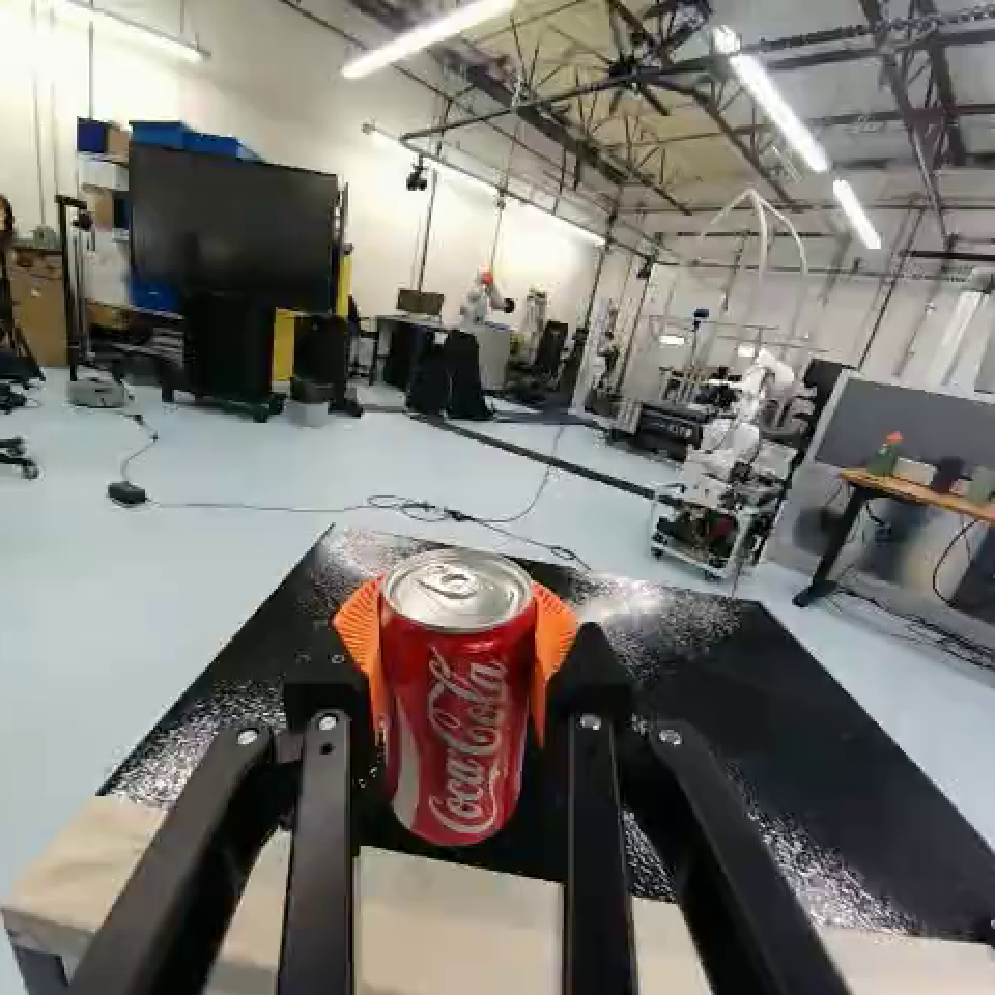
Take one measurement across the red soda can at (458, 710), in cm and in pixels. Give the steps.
Real size ≈ 11.7 cm
Edges: (458, 550), (458, 844)
Size in the image = 844 - 550 = 294 px
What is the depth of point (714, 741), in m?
0.33
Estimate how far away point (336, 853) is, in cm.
9.6
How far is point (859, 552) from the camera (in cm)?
290.2
